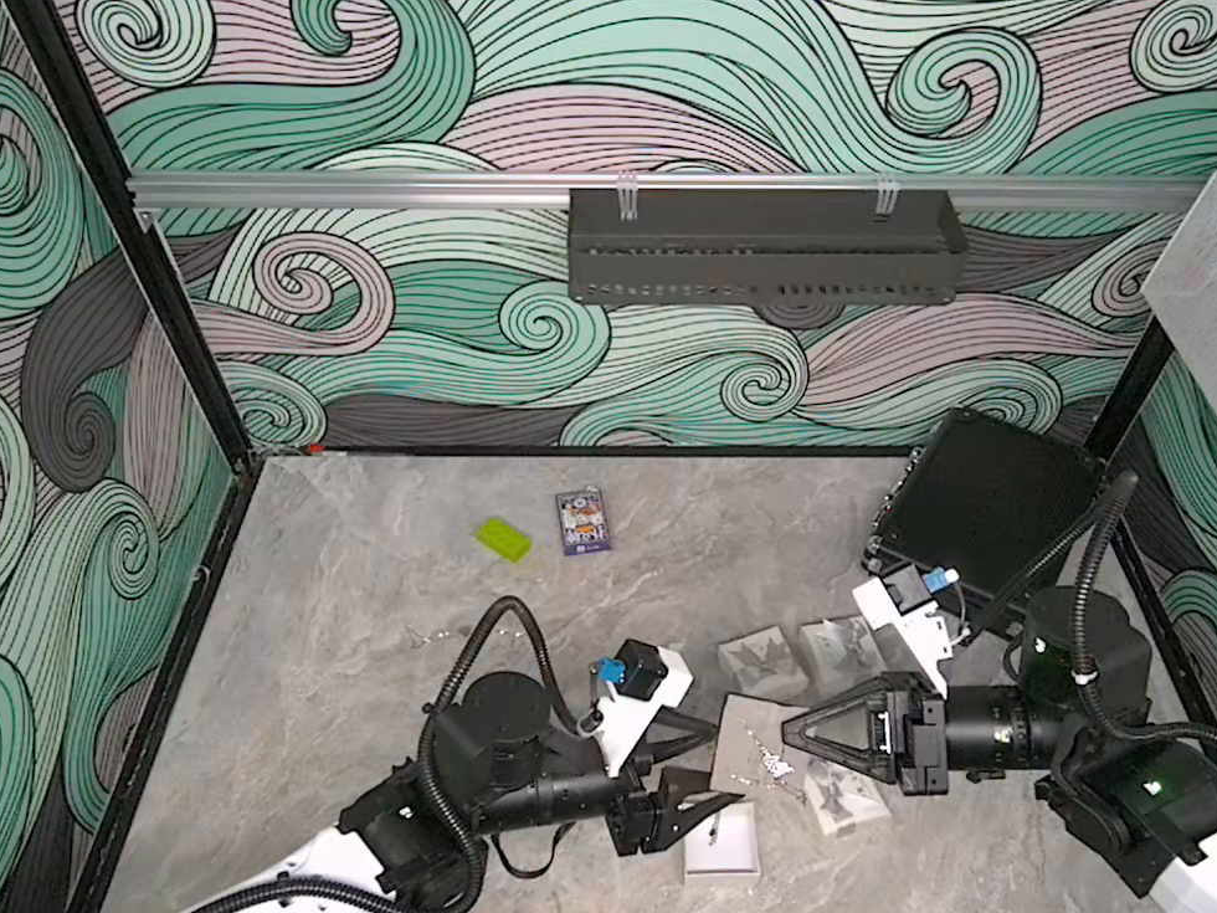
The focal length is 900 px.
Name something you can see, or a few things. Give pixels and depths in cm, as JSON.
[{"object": "green rectangular block", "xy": [497, 533], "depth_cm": 112.5}]
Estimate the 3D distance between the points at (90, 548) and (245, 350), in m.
0.332
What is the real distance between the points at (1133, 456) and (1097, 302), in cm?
22.8
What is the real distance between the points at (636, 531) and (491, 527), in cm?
18.4
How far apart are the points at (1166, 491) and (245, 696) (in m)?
1.133
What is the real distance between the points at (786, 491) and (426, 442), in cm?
50.0
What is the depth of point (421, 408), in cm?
123.5
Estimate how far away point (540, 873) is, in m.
0.648
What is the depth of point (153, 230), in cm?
100.9
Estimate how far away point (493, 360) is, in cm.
117.6
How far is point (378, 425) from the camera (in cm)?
123.6
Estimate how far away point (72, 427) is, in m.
0.916
